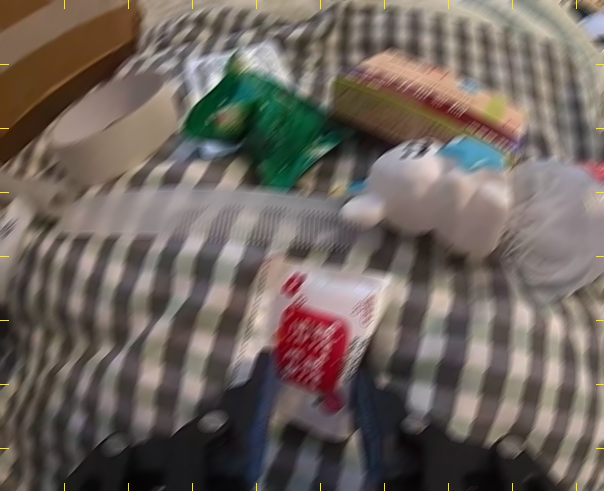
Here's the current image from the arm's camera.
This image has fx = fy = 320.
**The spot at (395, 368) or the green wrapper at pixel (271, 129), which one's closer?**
The spot at (395, 368).

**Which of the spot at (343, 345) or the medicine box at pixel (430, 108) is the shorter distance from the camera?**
The spot at (343, 345).

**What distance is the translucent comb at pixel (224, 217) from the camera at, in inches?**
5.8in.

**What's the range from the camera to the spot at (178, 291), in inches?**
5.0in.

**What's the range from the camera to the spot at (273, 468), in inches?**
4.0in.

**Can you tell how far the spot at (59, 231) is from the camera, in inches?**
5.8in.

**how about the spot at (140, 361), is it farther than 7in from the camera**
No.

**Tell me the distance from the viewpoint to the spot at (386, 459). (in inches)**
2.5in.

